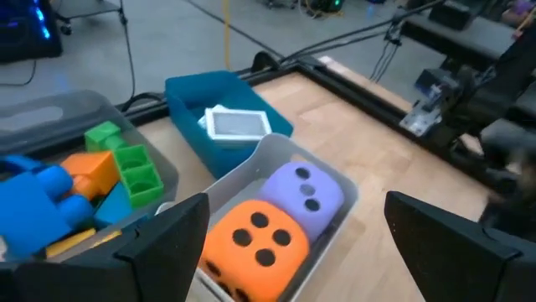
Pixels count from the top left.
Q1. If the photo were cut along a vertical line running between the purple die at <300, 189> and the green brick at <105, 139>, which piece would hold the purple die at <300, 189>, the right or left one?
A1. Right.

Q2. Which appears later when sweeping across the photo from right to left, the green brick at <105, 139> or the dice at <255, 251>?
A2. The green brick.

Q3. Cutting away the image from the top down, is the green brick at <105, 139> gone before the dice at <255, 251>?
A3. Yes.

